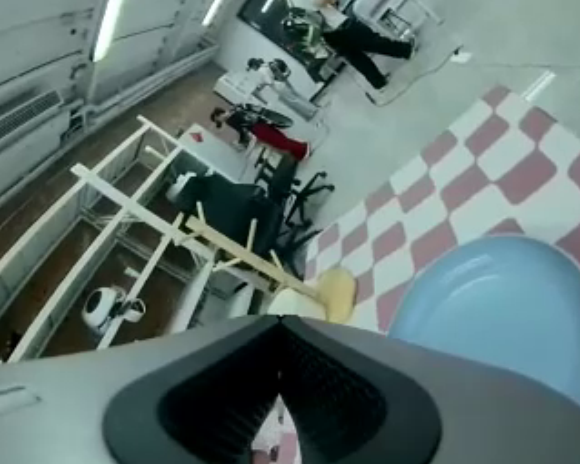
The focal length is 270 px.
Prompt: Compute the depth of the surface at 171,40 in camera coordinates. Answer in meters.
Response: About 3.532 meters.

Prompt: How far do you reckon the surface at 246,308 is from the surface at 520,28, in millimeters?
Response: Just about 2921 millimeters.

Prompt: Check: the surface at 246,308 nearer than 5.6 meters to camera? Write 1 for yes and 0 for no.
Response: 1

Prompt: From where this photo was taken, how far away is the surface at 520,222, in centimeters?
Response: Roughly 30.8 centimeters.

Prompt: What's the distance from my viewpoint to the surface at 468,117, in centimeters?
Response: Depth: 47.2 centimeters.

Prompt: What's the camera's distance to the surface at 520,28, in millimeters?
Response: It's roughly 1134 millimeters from the lens.

